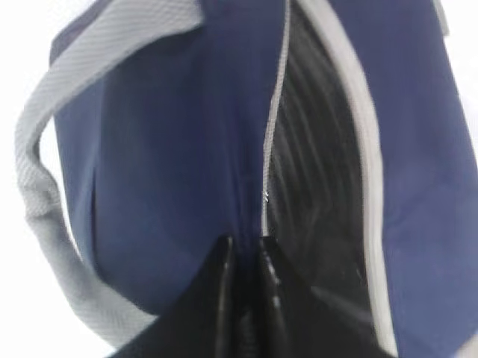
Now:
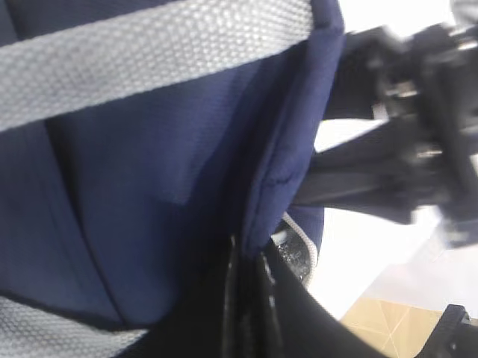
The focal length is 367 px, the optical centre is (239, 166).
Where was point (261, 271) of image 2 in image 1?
on the gripper
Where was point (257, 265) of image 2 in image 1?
on the gripper
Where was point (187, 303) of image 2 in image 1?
on the gripper
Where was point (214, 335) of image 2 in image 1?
on the gripper
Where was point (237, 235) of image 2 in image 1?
moved
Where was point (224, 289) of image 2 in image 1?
on the gripper
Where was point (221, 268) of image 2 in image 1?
on the gripper
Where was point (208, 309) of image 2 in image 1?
on the gripper
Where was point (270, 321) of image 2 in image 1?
on the gripper
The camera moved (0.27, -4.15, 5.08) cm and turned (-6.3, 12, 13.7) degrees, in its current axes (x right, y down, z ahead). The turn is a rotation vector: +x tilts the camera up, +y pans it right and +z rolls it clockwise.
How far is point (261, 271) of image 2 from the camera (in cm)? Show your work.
Match in image 1: it moves with the camera, so can't triangulate
Estimated depth ~ 9.3 cm
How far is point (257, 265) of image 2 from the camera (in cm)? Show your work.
Match in image 1: it moves with the camera, so can't triangulate
Estimated depth ~ 9.7 cm
